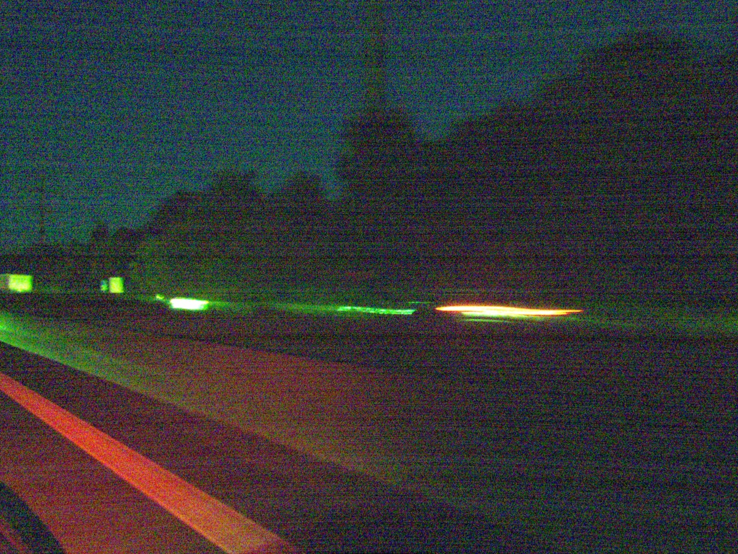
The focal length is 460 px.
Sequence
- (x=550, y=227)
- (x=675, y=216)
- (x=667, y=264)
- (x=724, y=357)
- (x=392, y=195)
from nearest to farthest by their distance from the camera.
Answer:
(x=724, y=357)
(x=667, y=264)
(x=675, y=216)
(x=550, y=227)
(x=392, y=195)

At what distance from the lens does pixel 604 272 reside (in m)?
22.5

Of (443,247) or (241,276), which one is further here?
(241,276)

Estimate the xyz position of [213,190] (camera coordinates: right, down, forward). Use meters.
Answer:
(-20.16, -10.89, 59.99)

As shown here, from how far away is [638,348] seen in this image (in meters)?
2.77

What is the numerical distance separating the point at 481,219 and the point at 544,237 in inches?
213

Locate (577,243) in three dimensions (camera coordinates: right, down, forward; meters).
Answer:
(10.92, -1.69, 23.95)

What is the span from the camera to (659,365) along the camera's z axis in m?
2.63

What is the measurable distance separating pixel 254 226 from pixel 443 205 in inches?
1041

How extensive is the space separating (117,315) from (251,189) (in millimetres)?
54261

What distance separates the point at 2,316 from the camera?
1350cm

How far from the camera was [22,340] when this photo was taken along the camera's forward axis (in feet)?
37.4

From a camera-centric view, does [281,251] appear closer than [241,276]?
Yes

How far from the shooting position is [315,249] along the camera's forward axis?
142 ft

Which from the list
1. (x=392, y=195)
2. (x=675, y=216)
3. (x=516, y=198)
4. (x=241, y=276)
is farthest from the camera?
(x=241, y=276)

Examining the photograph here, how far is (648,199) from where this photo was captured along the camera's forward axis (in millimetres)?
22376

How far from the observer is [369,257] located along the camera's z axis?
3759cm

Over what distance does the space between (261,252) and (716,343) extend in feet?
155

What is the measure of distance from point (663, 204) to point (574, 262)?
535 centimetres

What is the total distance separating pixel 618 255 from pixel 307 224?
1229 inches

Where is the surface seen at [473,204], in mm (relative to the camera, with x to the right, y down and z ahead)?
(7212, -4893, 31736)

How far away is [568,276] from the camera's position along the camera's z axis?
24276 mm

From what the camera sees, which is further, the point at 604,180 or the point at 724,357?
the point at 604,180
